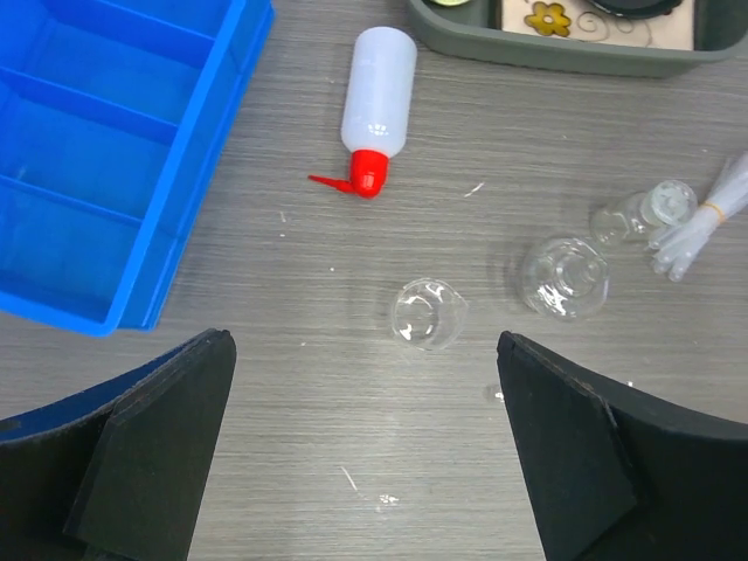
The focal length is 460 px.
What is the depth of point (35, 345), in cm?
39.6
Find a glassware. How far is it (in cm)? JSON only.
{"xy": [565, 277], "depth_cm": 37.9}
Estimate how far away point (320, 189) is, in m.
0.436
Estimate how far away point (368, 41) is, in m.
0.408
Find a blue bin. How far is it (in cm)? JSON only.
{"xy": [120, 90], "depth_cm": 43.2}
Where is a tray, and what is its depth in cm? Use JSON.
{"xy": [463, 32], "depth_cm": 40.6}
